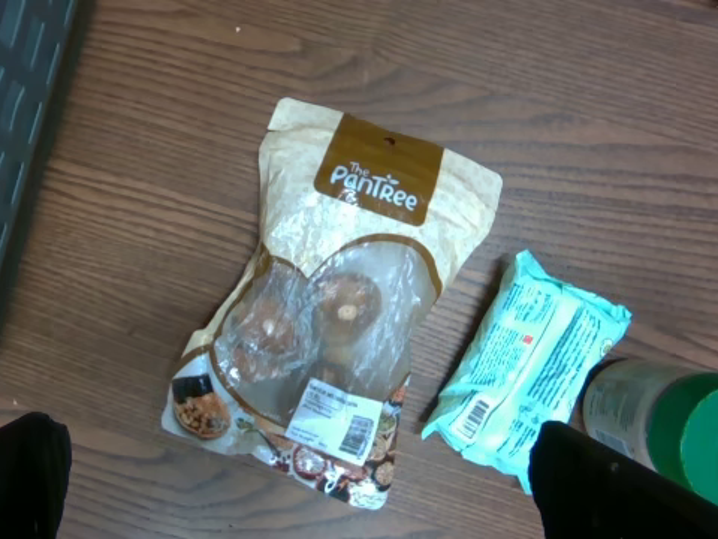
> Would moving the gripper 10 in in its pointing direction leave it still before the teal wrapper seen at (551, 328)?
No.
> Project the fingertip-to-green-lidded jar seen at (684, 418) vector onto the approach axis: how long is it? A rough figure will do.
Roughly 4 in.
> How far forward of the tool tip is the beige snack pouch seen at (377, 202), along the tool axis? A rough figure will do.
Roughly 8 in.
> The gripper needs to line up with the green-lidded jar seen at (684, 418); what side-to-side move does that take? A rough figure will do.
7 in right.
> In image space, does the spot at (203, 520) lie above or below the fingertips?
Below.
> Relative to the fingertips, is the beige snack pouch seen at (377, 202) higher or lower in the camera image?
Higher.
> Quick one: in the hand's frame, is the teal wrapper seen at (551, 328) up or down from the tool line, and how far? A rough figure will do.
3 in down.
